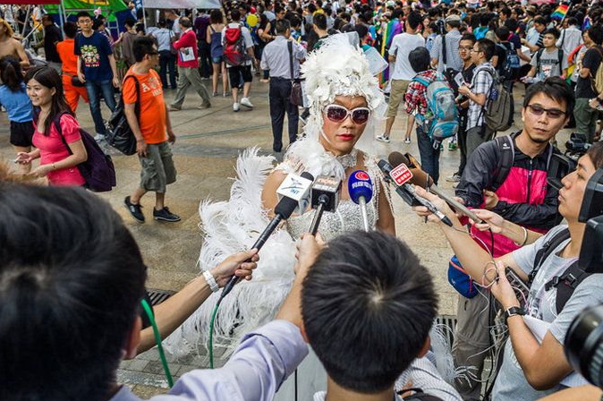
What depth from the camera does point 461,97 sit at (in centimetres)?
588

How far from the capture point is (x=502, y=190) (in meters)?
3.04

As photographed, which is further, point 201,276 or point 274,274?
point 274,274

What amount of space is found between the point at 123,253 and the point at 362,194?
1473 millimetres

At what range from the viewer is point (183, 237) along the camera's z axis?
17.6ft

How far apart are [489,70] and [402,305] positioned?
16.2ft

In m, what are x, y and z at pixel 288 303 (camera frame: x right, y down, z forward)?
(-0.04, 0.32, 1.58)

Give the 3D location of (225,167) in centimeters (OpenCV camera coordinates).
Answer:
(-104, -46, 728)

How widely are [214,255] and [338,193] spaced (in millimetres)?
767

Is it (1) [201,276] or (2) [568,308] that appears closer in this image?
(2) [568,308]

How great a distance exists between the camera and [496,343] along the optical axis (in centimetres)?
232

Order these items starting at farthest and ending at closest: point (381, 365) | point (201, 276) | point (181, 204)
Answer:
1. point (181, 204)
2. point (201, 276)
3. point (381, 365)

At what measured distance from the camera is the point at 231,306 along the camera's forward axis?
267cm

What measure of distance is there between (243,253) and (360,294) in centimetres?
91

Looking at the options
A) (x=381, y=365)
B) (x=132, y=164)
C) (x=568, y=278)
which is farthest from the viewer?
(x=132, y=164)

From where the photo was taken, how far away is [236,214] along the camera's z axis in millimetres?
2993

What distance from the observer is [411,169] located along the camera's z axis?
282cm

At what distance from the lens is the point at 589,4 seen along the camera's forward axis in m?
20.2

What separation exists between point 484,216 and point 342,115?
0.93m

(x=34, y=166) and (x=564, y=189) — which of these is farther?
(x=34, y=166)

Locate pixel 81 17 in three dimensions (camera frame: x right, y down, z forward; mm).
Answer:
(-3385, -2843, 8336)

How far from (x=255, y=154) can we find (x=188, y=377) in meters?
2.24

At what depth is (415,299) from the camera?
121 cm
